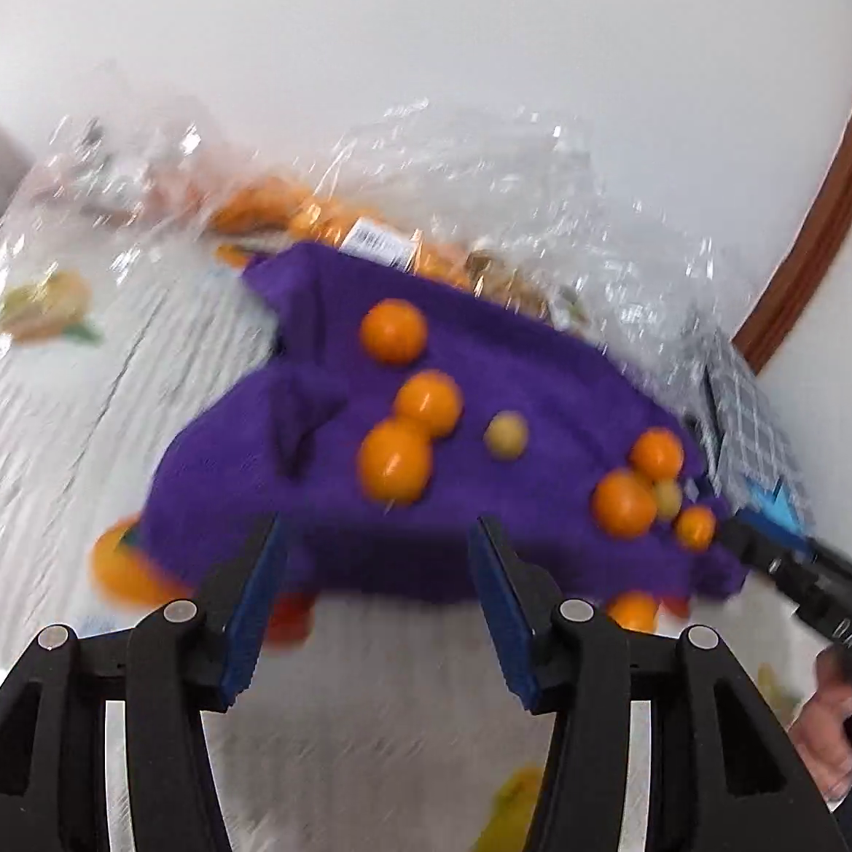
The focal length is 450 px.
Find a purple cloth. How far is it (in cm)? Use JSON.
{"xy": [277, 445], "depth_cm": 16.1}
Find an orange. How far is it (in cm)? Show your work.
Location: (427, 399)
Edges: (403, 384), (458, 417)
Apparent size = sqrt((458 - 403)^2 + (417 - 384)^2) = 64 px
Actual size: about 3.3 cm
Depth = focal length * actual size / apparent size = 450 * 3.3 / 64 = 23.2 cm
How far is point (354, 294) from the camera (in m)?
0.293
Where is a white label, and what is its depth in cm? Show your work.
Location: (370, 241)
Edges: (349, 233), (415, 254)
Apparent size = sqrt((415 - 349)^2 + (254 - 233)^2) = 69 px
Actual size: about 5.8 cm
Depth = focal length * actual size / apparent size = 450 * 5.8 / 69 = 37.8 cm
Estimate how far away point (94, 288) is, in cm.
22.8
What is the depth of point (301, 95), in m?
0.354
